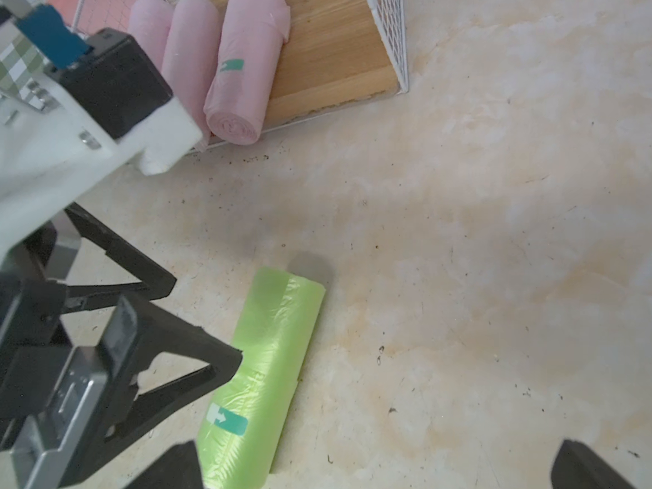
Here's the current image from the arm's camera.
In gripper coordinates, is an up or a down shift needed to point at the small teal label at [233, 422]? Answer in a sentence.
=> It's down.
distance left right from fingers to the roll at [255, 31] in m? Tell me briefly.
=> Something like 0.104 m to the left.
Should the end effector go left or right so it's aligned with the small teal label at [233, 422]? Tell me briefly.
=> Should be left.
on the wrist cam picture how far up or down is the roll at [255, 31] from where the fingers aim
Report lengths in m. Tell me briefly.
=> Looks like 0.093 m up.
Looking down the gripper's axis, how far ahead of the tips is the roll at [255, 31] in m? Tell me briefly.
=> 0.280 m along the approach axis.
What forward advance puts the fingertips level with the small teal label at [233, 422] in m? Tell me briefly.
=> Roughly 0.091 m ahead of the tips.
